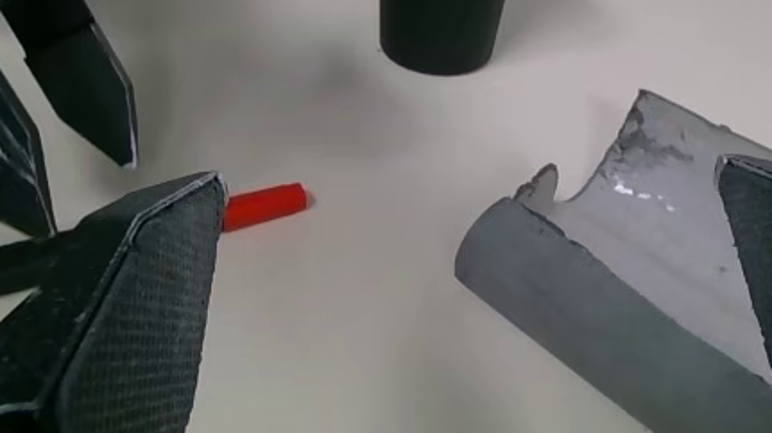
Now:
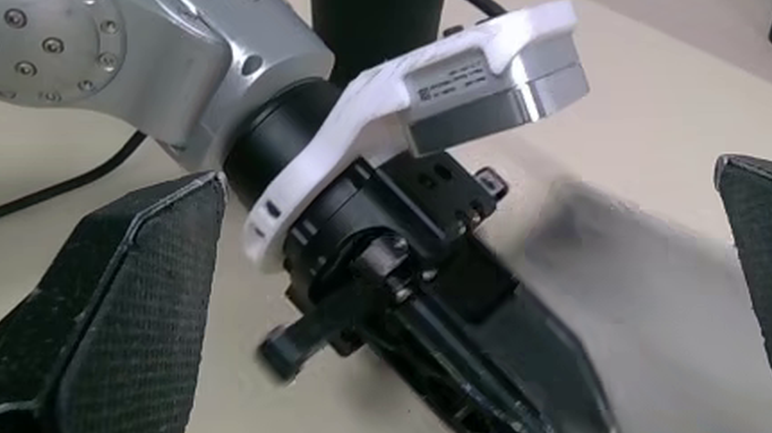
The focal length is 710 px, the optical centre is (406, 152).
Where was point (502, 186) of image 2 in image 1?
moved
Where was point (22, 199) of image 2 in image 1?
hidden
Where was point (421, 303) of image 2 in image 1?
moved
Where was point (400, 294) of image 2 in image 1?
moved
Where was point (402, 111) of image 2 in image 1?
moved
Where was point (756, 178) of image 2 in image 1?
on the gripper
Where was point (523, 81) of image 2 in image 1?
moved
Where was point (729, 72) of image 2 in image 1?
out of view
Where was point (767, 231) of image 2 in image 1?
on the gripper
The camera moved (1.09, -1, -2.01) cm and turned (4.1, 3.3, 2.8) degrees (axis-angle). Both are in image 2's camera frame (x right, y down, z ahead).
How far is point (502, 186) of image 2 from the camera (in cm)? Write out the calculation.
Match in image 1: it moved, so can't triangulate
Depth ≈ 21.9 cm
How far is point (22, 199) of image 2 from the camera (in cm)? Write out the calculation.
Match in image 1: hidden, so can't triangulate
Depth ≈ 30.1 cm
